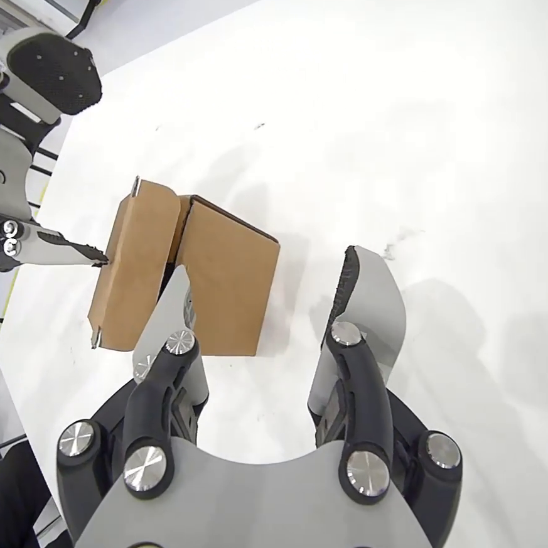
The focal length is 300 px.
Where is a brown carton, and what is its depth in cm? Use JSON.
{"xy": [161, 230], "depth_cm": 15.5}
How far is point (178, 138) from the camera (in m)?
0.330
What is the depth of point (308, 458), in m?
0.060
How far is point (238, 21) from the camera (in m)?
0.315
